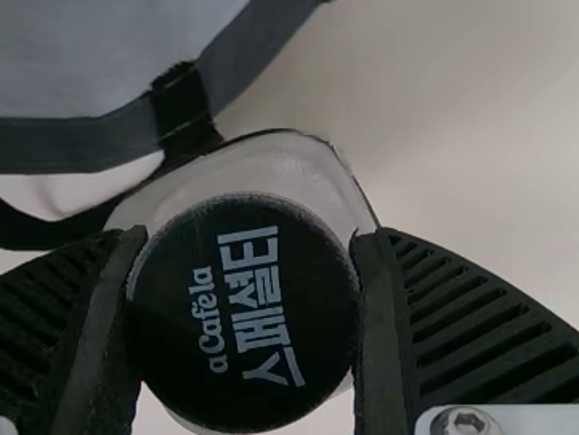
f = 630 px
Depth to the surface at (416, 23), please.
Around 40.0 cm.
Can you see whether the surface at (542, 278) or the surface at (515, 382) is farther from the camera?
Looks like the surface at (542, 278).
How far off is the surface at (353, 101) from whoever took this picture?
39.1 cm from the camera.
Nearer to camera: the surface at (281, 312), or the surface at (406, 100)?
The surface at (281, 312) is closer.
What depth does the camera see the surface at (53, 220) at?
The camera is 37.2 cm from the surface at (53, 220).
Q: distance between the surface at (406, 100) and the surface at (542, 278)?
roughly 13.8 cm
